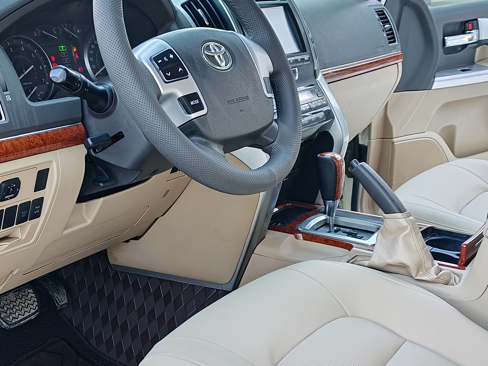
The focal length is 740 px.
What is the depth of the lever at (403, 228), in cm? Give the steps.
Edges: (352, 160), (445, 284)
Physical size ≈ 24.8 cm
Size in pixels = √((445 - 352)² + (284 - 160)²) = 155 px
Depth = focal length · physical size / size in pixels = 740 · 24.8 / 155 = 118.4 cm
